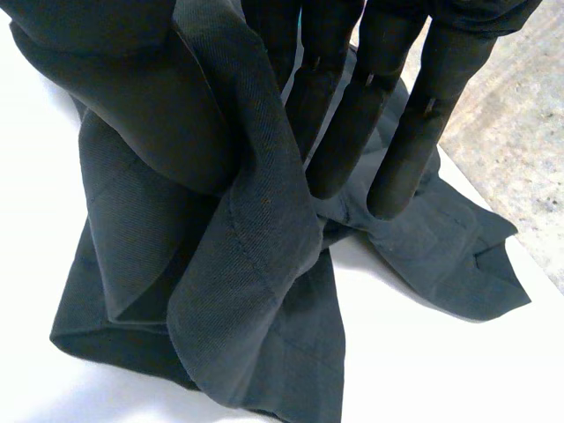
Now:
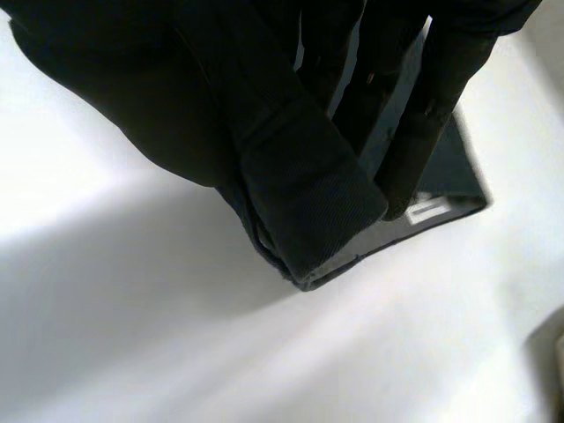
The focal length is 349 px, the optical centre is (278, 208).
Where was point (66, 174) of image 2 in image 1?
out of view
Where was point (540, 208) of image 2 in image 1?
[546, 382]
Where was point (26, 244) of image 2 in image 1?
out of view
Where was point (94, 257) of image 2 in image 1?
out of view
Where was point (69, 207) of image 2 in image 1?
out of view
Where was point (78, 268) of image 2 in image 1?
out of view
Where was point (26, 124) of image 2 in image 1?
out of view
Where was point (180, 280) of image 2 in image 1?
out of view
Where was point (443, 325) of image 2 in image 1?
out of view
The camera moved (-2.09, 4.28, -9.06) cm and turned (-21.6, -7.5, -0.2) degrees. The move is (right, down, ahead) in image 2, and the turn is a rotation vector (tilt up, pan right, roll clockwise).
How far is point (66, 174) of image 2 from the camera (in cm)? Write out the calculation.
Match in image 1: out of view, so can't triangulate
Depth ≈ 21.3 cm
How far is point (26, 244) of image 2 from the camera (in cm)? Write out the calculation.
Match in image 1: out of view, so can't triangulate
Depth ≈ 19.4 cm
